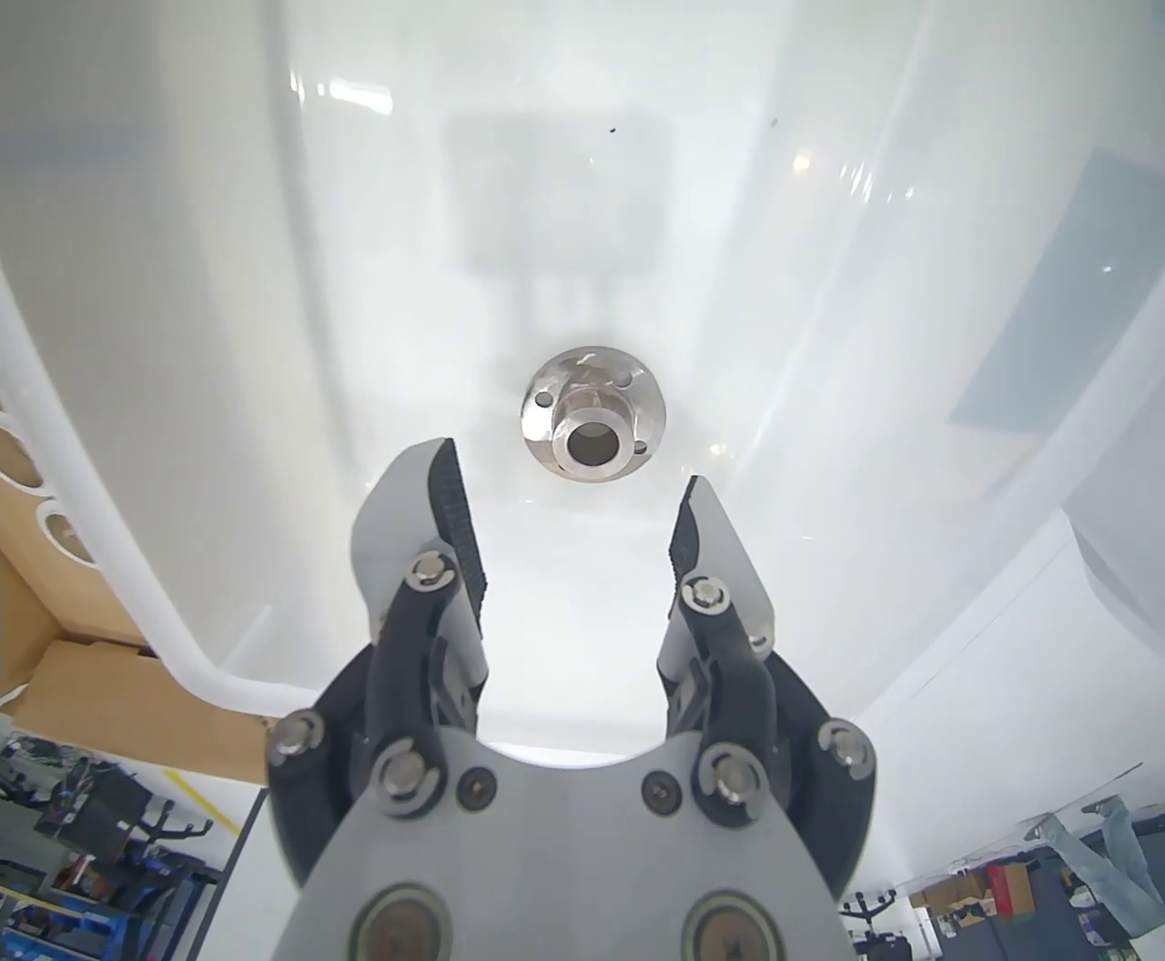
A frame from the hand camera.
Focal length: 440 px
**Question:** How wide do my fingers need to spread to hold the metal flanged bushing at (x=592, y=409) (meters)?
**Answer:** I'd estimate 0.055m.

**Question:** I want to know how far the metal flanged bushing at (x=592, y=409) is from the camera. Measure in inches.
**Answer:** It's roughly 5.9in from the lens.

